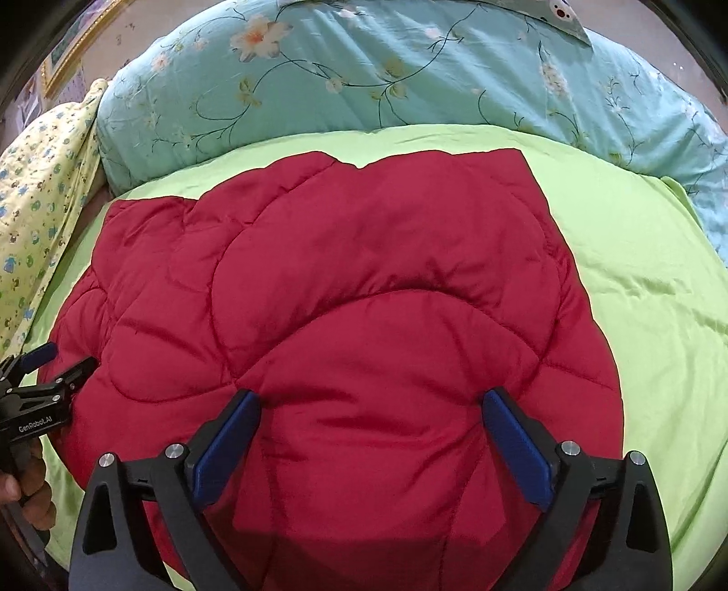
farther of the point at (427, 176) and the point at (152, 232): The point at (152, 232)
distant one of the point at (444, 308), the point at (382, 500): The point at (444, 308)
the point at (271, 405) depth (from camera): 11 cm
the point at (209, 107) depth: 37 cm
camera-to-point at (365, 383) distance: 10 cm
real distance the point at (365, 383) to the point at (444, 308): 5 cm
